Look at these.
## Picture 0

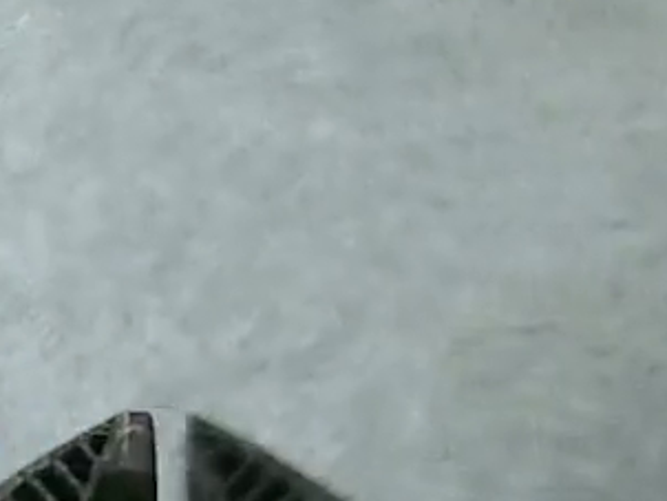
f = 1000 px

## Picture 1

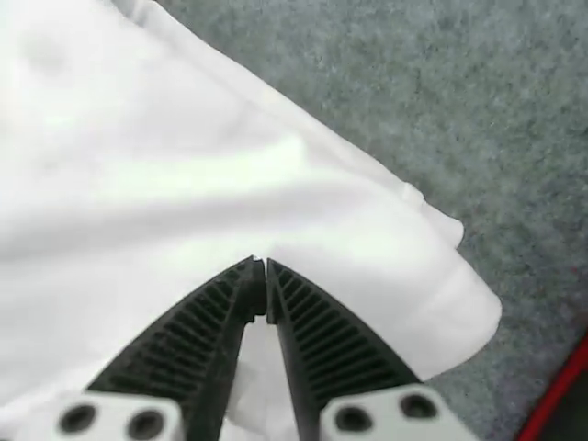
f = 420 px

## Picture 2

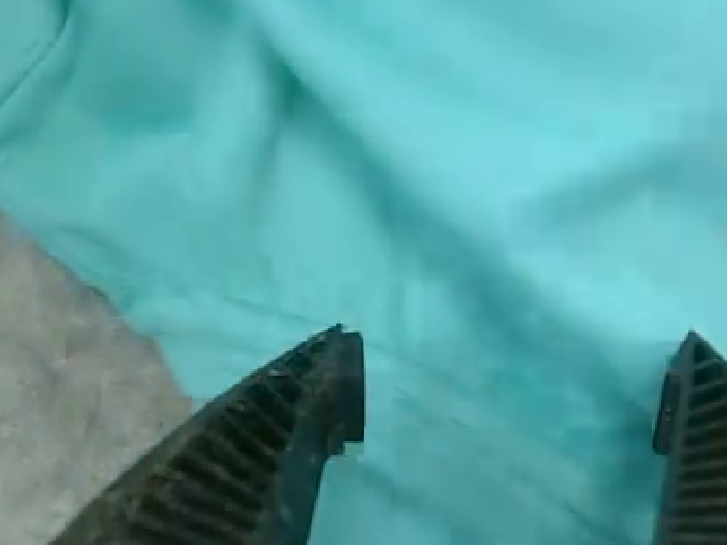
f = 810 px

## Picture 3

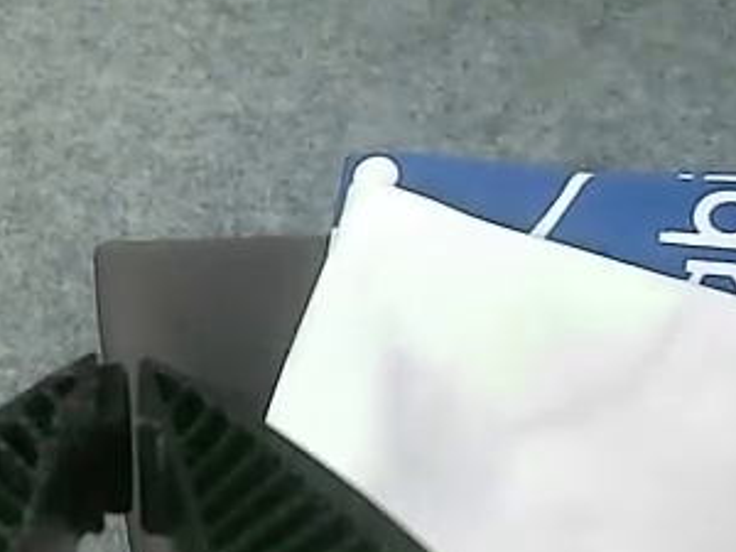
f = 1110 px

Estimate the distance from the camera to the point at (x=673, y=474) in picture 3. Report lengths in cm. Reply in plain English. Roughly 22.5cm.
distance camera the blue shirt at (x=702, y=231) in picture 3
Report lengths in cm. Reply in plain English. 24.7cm from the camera.
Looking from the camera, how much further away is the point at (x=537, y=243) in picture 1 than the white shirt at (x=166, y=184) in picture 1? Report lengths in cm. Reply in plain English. Roughly 2.2cm farther from the camera.
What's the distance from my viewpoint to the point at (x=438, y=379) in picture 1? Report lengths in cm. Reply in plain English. The point at (x=438, y=379) in picture 1 sits about 17.1cm away.
